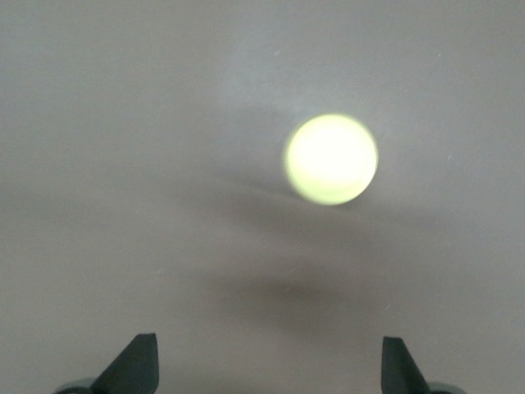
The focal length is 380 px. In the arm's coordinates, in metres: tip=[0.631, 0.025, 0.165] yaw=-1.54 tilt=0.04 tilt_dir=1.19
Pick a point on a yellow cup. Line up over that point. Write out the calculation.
Yellow cup: at (331, 159)
Going straight down, the gripper lands at: (291, 256)
Gap right in the image ≈ 0.031 m
Gap up in the image ≈ 0.081 m
Image right, in the arm's axes = (cos(yaw), sin(yaw)) = (cos(-1.54), sin(-1.54)) = (0.031, -1.000)
Image up, in the arm's axes = (-sin(yaw), cos(yaw)) = (1.000, 0.031)
Move = gap right × image right + gap up × image up = 0.031 × (0.031, -1.000) + 0.081 × (1.000, 0.031) = (0.082, -0.028) m
Goal = tip + move = (0.631, 0.025) + (0.082, -0.028) = (0.713, -0.003) m
Length of the move = √(0.082² + (-0.028)²) = 0.087 m
Already lined up (within 0.02 m)? 0.087 ≥ 0.02, so no
